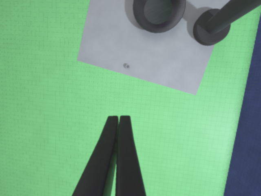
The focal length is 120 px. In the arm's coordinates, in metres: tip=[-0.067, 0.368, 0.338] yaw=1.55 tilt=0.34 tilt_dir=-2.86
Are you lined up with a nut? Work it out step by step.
Nut: pixel (126, 65)
Where the gripper would land: (136, 95)
Gap right in the image ≈ -0.029 m
Gap up in the image ≈ 0.092 m
Image right, in the arm's axes = (cos(yaw), sin(yaw)) = (cos(1.55), sin(1.55)) = (0.021, 1.000)
Image up, in the arm's axes = (-sin(yaw), cos(yaw)) = (-1.000, 0.021)
Move = gap right × image right + gap up × image up = -0.029 × (0.021, 1.000) + 0.092 × (-1.000, 0.021) = (-0.093, -0.027) m
Target = tip + move = (-0.067, 0.368) + (-0.093, -0.027) = (-0.160, 0.341) m
Distance to move = √((-0.093)² + (-0.027)²) = 0.097 m
Lined up (within 0.02 m)? 0.097 ≥ 0.02, so no
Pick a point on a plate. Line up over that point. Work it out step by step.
Plate: pixel (158, 14)
Where the gripper would land: (136, 95)
Gap right in the image ≈ 0.068 m
Gap up in the image ≈ 0.233 m
Image right, in the arm's axes = (cos(yaw), sin(yaw)) = (cos(1.55), sin(1.55)) = (0.021, 1.000)
Image up, in the arm's axes = (-sin(yaw), cos(yaw)) = (-1.000, 0.021)
Move = gap right × image right + gap up × image up = 0.068 × (0.021, 1.000) + 0.233 × (-1.000, 0.021) = (-0.232, 0.073) m
Target = tip + move = (-0.067, 0.368) + (-0.232, 0.073) = (-0.299, 0.441) m
Distance to move = √((-0.232)² + 0.073²) = 0.243 m
Lined up to begin with (within 0.02 m)? 0.243 ≥ 0.02, so no
